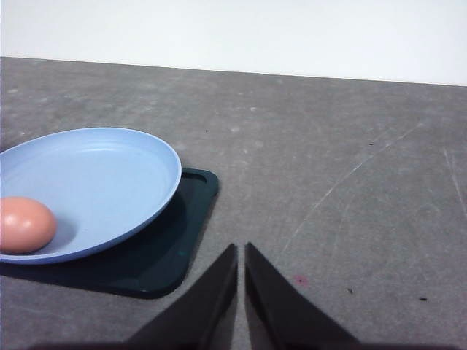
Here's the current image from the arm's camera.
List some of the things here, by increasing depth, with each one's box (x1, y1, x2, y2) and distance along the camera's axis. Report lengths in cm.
black tray: [0, 168, 218, 299], 26.4 cm
light blue plate: [0, 128, 181, 264], 33.9 cm

